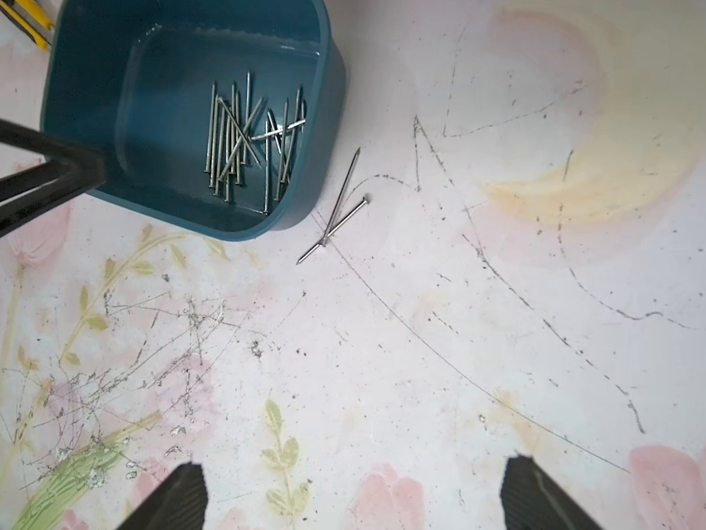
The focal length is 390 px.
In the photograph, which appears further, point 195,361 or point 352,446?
point 195,361

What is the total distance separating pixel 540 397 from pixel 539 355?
25 millimetres

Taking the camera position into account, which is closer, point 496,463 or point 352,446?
point 496,463

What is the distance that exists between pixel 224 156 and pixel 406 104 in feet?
0.51

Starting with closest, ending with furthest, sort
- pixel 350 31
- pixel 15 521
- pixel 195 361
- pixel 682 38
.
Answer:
1. pixel 682 38
2. pixel 350 31
3. pixel 195 361
4. pixel 15 521

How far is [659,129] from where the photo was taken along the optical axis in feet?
0.75

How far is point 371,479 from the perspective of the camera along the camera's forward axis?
290 mm

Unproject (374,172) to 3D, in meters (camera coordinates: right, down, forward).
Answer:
(0.016, -0.064, 0.287)

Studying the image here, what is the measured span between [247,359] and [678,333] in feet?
0.97

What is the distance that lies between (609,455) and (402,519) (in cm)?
14.3

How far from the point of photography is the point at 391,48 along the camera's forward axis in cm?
28.2

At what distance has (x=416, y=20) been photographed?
27.6 centimetres

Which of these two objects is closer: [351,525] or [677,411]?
[677,411]

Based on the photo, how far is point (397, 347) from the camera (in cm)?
28.2

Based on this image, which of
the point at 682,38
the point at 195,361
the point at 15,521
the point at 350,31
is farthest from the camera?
the point at 15,521

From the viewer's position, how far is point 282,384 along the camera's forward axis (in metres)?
0.31

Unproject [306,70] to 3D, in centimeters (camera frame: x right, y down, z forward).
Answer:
(-3.6, -14.2, 30.1)

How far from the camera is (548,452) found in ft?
0.82

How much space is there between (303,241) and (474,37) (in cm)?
18.1

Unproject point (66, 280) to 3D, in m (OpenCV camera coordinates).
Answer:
(-0.296, 0.015, 0.397)

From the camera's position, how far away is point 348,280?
295mm

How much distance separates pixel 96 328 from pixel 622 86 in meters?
0.47

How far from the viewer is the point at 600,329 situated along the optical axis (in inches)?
9.46
